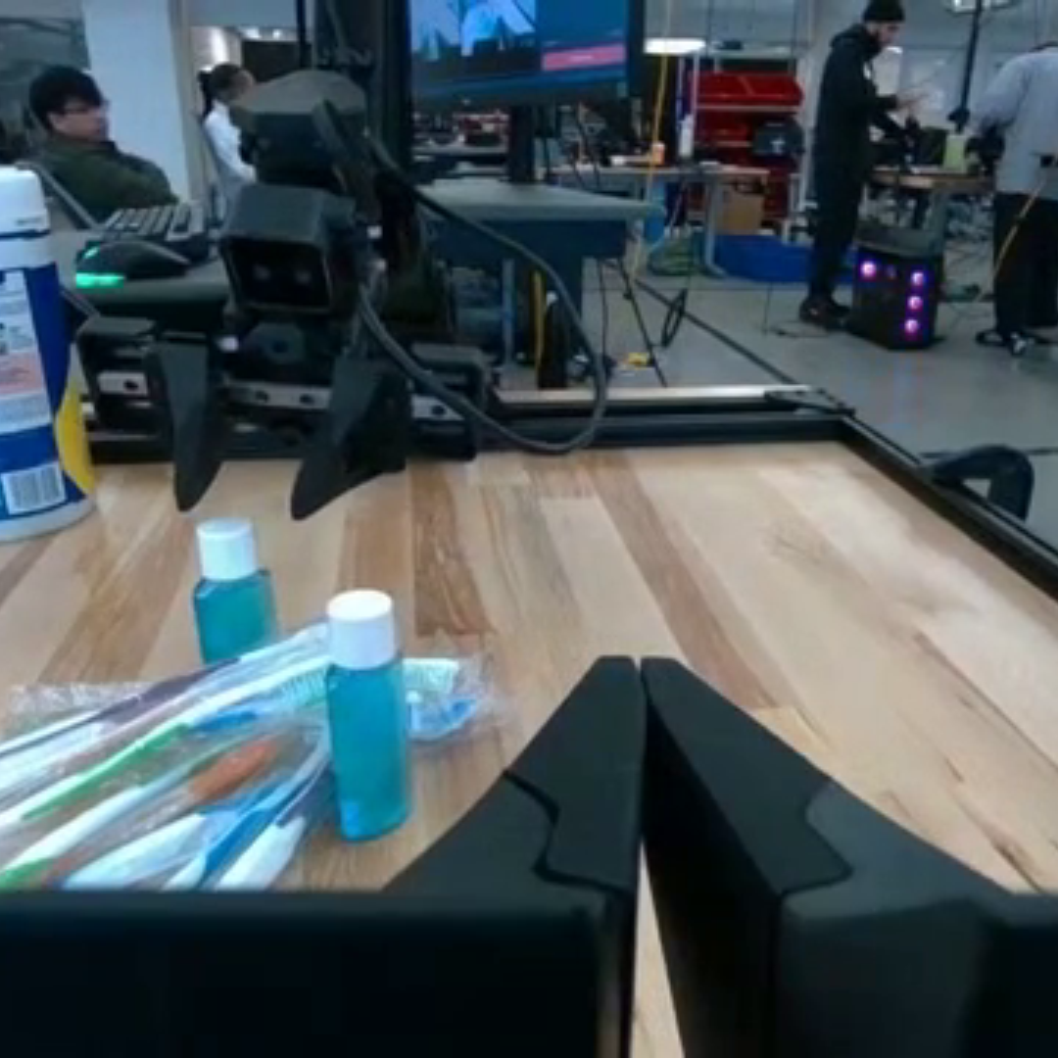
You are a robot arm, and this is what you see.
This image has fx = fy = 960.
If this photo were printed on thin paper and viewed from the printed side, on which side would the small teal bottle at <365, 703> be: right or left?
[A] left
[B] right
-> [A]
Would turning the camera right swing it away from or toward the small teal bottle at <365, 703>?
[A] toward
[B] away from
-> [B]
Which image direction, right or left, takes a centred tool away from the white cap at <360, 615>?
[A] right
[B] left
-> [A]
